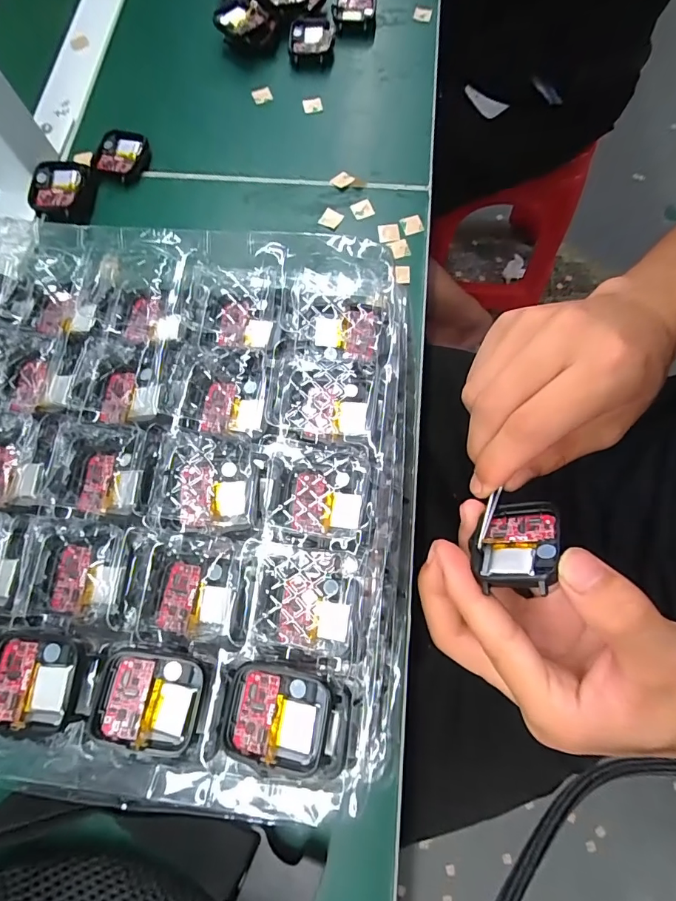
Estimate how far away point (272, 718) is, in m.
0.178
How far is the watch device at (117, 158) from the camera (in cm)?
34.9
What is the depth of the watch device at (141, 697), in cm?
18.4
